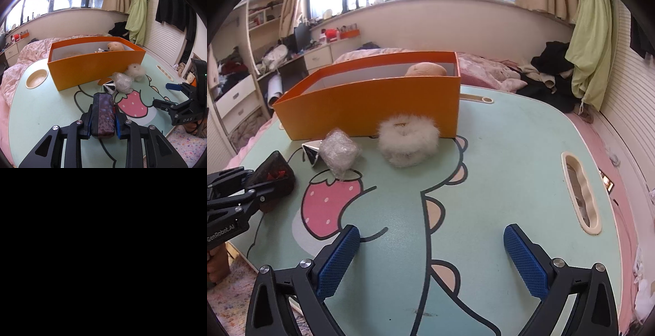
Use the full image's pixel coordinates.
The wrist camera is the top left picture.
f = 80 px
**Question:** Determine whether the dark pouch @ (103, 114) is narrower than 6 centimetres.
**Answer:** Yes

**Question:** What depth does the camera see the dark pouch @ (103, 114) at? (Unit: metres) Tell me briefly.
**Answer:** The dark pouch @ (103, 114) lies at roughly 0.087 metres from the camera.

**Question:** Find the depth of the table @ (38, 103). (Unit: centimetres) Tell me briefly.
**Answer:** Relative to the camera, the table @ (38, 103) sits at a depth of 11.2 centimetres.

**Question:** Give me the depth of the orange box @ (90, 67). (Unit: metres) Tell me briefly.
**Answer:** The distance between the lens and the orange box @ (90, 67) is 0.136 metres.

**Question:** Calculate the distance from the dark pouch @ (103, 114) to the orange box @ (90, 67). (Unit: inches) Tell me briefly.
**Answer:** The dark pouch @ (103, 114) and the orange box @ (90, 67) are 3.4 inches apart.

